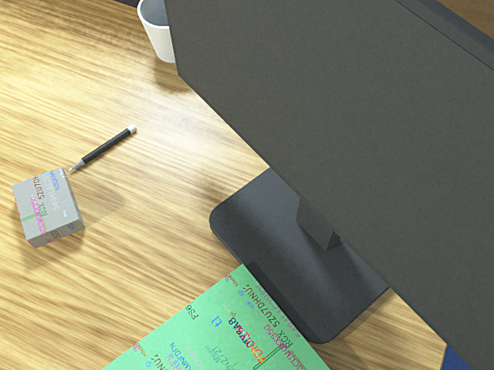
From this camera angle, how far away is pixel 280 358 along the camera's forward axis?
559 mm

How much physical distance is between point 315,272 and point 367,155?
0.820ft

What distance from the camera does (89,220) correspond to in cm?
65.9

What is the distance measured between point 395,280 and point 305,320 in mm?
137

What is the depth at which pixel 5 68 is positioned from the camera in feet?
2.577

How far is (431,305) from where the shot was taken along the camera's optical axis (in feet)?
1.519

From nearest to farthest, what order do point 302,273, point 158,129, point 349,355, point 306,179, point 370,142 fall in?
1. point 370,142
2. point 306,179
3. point 349,355
4. point 302,273
5. point 158,129

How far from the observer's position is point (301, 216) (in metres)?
0.622

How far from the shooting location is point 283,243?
2.070 ft

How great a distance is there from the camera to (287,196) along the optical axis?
0.663 metres

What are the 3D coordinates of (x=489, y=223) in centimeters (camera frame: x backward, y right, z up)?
(-33.0, 15.9, -2.6)

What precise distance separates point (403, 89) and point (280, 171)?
255 mm

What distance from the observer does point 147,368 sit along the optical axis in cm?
55.5

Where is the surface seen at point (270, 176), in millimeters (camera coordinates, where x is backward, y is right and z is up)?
(-678, 32, 12)

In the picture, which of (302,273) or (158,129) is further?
(158,129)

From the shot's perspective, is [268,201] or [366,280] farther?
[268,201]

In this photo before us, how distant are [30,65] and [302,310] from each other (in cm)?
56.0
